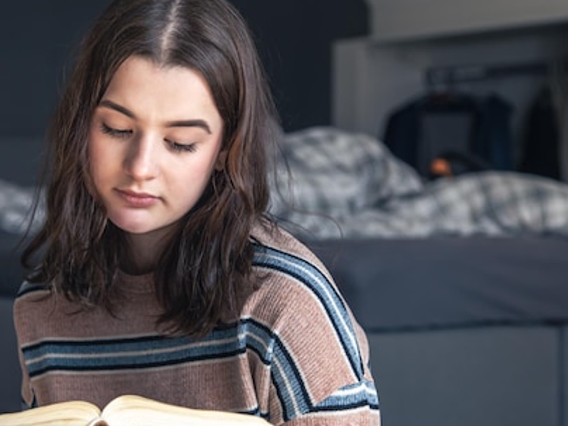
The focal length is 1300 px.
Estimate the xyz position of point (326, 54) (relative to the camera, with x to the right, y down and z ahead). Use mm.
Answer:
(192, -714, 5890)

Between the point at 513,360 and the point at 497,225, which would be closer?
the point at 513,360

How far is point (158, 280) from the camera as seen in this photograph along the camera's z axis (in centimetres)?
116

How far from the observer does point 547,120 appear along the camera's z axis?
220 inches

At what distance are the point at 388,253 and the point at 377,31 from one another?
343 centimetres

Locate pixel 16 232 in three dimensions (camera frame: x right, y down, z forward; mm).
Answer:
(-778, 57, 3757)

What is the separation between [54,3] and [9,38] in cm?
24

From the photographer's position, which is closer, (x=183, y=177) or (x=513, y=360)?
(x=183, y=177)

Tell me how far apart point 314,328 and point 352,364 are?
44 millimetres

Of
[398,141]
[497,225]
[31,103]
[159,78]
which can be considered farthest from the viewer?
[398,141]

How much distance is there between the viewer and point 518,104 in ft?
19.2

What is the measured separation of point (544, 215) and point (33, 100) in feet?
6.49

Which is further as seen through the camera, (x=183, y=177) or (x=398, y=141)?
(x=398, y=141)

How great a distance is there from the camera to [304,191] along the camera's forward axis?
3931 mm

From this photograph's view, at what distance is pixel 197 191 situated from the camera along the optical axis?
1.11 meters

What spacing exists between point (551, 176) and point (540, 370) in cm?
257

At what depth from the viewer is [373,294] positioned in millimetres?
2705

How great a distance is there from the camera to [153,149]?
107 cm

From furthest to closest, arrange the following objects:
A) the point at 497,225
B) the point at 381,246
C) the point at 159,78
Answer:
1. the point at 497,225
2. the point at 381,246
3. the point at 159,78

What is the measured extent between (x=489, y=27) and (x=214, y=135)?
180 inches

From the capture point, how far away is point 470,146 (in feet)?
19.3

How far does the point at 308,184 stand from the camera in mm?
3983

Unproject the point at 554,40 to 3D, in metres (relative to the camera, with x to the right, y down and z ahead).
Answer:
(1.15, -0.73, 5.60)
